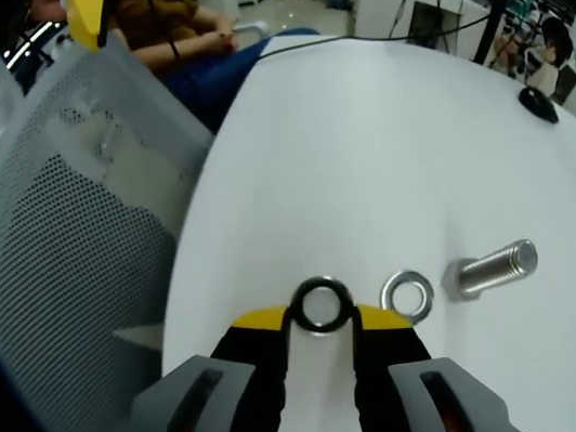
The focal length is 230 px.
**Question:** At which pixel can you see a washer, and how far away, in mm?
**Answer:** <321, 305>, 130 millimeters

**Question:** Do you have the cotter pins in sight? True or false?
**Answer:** false

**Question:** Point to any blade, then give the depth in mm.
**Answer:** I can't find the blade in this picture.

